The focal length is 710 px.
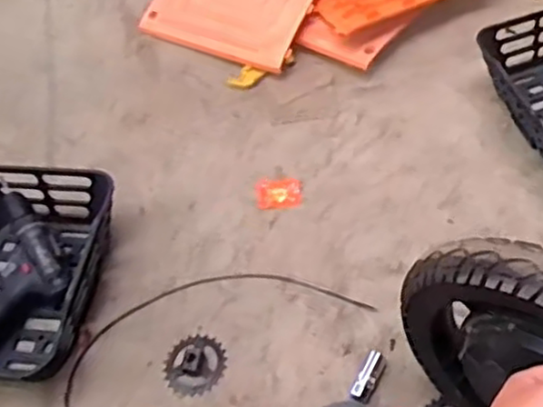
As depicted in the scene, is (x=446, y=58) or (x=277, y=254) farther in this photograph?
(x=446, y=58)

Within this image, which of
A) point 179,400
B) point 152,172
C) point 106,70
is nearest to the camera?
point 179,400

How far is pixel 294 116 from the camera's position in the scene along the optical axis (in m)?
1.269

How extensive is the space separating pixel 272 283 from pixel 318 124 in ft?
1.032

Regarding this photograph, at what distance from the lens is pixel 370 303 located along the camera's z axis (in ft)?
3.423

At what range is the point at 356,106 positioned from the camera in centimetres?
125.9

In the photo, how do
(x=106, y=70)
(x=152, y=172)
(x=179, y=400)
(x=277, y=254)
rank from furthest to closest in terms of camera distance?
(x=106, y=70) → (x=152, y=172) → (x=277, y=254) → (x=179, y=400)

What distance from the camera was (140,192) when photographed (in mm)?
1212

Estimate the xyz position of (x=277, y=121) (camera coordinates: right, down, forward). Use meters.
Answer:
(0.012, -0.148, 1.273)

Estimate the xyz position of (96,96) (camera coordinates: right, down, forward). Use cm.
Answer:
(-31.6, -19.7, 133.8)

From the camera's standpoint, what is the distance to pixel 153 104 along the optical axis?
1.326 m

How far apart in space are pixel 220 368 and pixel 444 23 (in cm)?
76.8

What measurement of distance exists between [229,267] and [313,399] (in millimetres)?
251

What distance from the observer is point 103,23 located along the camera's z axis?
144.3 cm

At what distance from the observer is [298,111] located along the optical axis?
4.173 ft

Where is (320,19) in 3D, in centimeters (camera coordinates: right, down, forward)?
(9.1, -34.6, 131.6)

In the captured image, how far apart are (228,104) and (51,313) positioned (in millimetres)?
467

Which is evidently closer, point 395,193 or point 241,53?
point 395,193

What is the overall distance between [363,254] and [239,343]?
8.91 inches

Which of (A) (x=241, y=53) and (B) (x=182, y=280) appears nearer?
(B) (x=182, y=280)

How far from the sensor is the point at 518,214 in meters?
1.094

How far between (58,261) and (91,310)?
0.289 ft

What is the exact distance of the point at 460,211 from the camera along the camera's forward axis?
1.107 m
